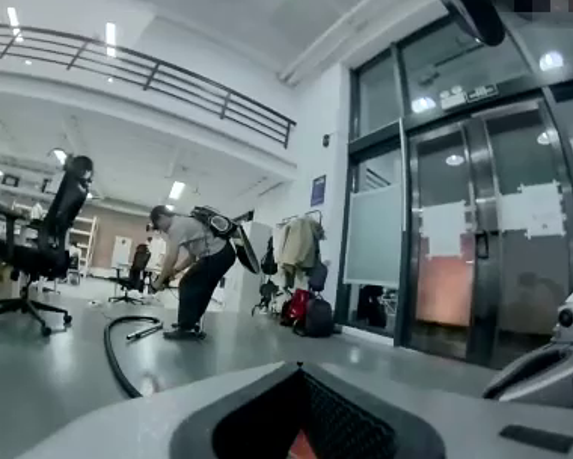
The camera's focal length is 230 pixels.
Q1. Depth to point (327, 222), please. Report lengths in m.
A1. around 3.05 metres

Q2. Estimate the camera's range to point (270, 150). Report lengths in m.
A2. around 3.74 metres

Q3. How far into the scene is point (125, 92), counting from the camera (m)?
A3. around 2.52 metres

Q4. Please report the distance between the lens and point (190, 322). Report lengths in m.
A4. around 1.72 metres

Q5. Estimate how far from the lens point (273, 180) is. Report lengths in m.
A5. around 4.26 metres

